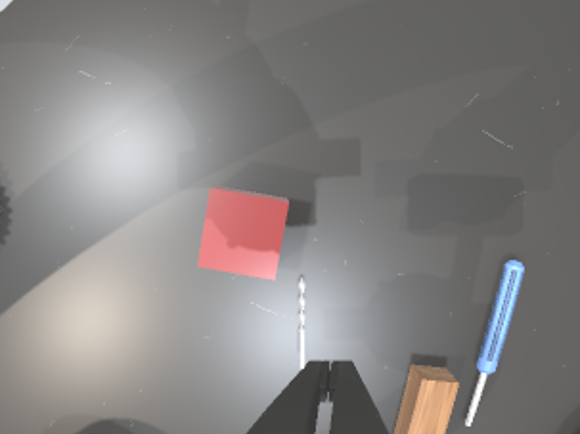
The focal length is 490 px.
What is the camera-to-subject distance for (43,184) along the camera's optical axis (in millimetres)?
266

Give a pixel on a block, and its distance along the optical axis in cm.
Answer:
(425,413), 26.0 cm

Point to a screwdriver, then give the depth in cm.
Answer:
(496,327), 26.9 cm

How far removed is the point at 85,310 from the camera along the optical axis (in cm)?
27.3

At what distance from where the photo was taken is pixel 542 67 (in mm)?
268

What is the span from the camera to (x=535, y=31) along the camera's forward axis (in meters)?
0.27

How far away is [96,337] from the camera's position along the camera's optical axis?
10.81 inches

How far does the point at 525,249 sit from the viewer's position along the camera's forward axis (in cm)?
27.7

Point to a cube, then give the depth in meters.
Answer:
[244, 232], 0.233 meters

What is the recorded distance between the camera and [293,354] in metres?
0.28

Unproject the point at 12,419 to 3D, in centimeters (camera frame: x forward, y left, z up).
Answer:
(27.8, 19.4, -13.1)

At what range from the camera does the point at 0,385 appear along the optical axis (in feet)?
0.90
